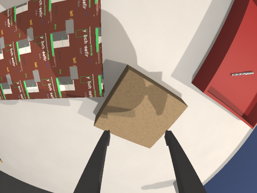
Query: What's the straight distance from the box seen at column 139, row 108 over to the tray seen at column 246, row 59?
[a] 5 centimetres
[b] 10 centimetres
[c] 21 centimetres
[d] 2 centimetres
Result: c
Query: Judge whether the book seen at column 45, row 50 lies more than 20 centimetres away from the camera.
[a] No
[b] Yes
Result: a
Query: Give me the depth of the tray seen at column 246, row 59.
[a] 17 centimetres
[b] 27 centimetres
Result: a
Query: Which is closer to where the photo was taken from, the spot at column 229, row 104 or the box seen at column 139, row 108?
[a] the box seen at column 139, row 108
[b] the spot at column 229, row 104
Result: a
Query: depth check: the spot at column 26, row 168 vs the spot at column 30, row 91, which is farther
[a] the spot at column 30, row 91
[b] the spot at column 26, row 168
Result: b
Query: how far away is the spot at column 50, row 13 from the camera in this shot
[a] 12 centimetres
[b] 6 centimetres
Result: a
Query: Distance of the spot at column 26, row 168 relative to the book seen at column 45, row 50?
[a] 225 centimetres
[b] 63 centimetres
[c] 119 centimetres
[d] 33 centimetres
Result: d
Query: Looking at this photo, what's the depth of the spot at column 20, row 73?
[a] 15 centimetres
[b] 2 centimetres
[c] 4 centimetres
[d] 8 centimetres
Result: a
